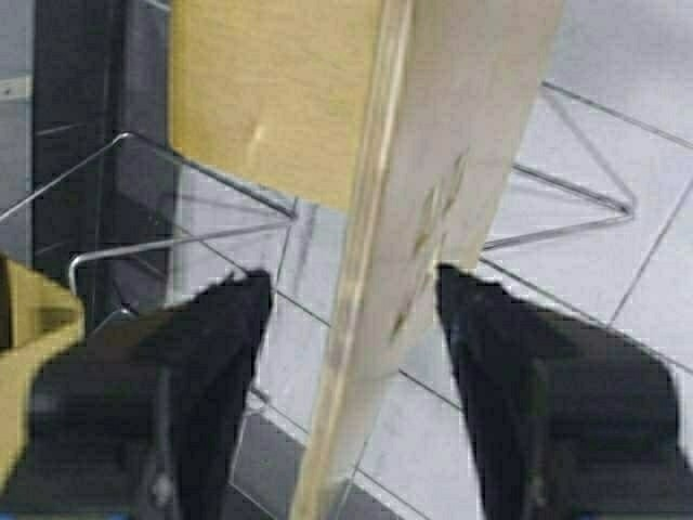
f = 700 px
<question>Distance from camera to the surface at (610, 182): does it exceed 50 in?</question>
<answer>no</answer>
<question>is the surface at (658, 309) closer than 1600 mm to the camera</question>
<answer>yes</answer>
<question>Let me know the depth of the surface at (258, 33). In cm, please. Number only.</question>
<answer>62.5</answer>
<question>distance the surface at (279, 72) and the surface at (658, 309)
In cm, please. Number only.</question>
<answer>58.0</answer>
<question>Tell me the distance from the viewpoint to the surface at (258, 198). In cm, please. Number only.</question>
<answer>119.3</answer>
